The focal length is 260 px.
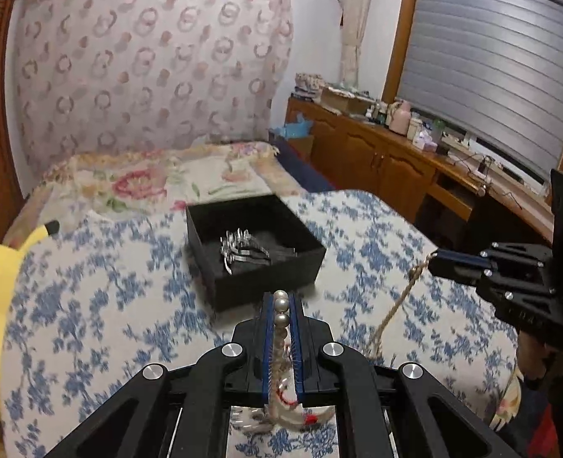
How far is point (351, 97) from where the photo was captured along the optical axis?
1594 millimetres

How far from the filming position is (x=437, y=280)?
1.158 feet

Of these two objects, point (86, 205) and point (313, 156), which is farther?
point (313, 156)

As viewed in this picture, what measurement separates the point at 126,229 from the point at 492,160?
5.978 feet

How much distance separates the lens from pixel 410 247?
41.3cm

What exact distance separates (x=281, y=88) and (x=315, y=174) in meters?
1.30

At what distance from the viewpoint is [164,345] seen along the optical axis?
210 millimetres

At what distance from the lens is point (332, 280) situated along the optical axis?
1.055 feet

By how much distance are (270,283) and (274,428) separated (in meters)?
0.15

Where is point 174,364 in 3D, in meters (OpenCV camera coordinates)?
(-0.099, 0.124, 0.197)

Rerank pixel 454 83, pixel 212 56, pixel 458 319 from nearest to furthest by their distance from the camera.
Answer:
pixel 458 319, pixel 454 83, pixel 212 56

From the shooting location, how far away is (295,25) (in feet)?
5.68

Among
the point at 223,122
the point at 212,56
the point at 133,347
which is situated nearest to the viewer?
the point at 133,347

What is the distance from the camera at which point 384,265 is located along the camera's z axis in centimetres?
36.2

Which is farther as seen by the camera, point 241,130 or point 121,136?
point 241,130

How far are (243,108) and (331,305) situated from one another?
2.08 m

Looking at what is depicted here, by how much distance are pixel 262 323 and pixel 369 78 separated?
7.589ft

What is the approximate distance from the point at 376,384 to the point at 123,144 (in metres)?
2.18

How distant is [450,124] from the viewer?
142.2 cm

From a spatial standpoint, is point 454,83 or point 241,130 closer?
point 454,83

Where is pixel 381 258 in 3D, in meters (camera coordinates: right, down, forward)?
(0.154, 0.045, 0.373)

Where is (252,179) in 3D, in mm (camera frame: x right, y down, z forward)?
(-131, -227, 1149)

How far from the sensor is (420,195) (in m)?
1.30
